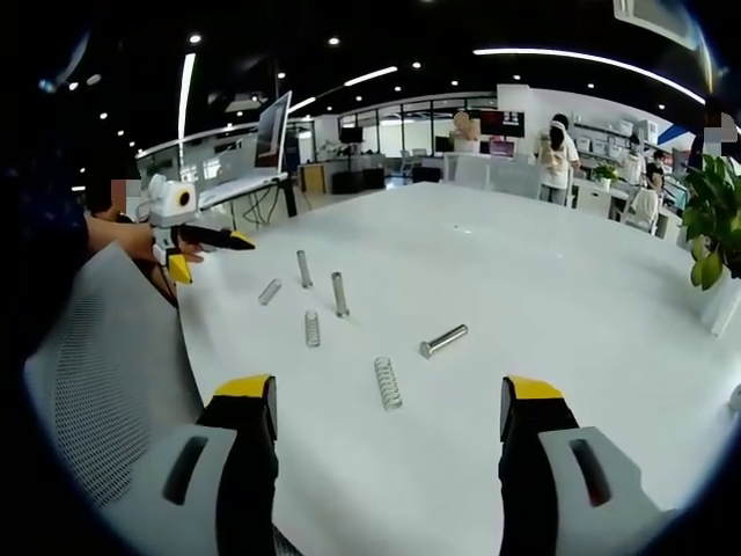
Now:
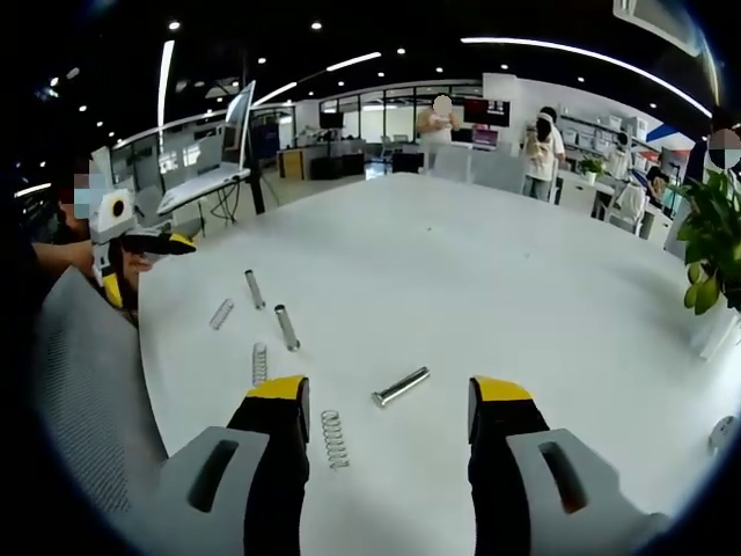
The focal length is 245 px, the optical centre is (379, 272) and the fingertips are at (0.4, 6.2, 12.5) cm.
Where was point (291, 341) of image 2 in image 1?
[341, 308]
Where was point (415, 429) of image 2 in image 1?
[458, 373]
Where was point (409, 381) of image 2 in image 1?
[451, 334]
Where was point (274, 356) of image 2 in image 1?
[325, 322]
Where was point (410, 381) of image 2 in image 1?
[452, 334]
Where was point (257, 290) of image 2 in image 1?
[306, 270]
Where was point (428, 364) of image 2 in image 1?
[465, 322]
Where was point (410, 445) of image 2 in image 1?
[455, 386]
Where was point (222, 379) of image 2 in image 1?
[275, 341]
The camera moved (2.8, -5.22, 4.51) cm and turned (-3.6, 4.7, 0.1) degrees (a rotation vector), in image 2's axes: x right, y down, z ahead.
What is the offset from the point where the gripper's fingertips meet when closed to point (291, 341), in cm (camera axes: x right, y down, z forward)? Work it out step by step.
Same point in image 1: (341, 308)
Lens distortion: too large to triangulate
Estimated depth ~ 24.6 cm
Right of the camera ~ -9.6 cm
Down from the camera ~ 7.4 cm
Offset = (right, down, depth) - fingertips = (-9.6, 7.4, 24.6) - (0.4, 6.2, 12.5) = (-10.0, 1.2, 12.1) cm
Between the fingers? no
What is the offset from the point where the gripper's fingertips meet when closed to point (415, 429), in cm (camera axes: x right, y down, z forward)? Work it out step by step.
Same point in image 1: (458, 373)
Lens distortion: too large to triangulate
Estimated depth ~ 17.9 cm
Right of the camera ~ 3.0 cm
Down from the camera ~ 13.5 cm
Offset = (right, down, depth) - fingertips = (3.0, 13.5, 17.9) - (0.4, 6.2, 12.5) = (2.6, 7.3, 5.4) cm
Between the fingers? no
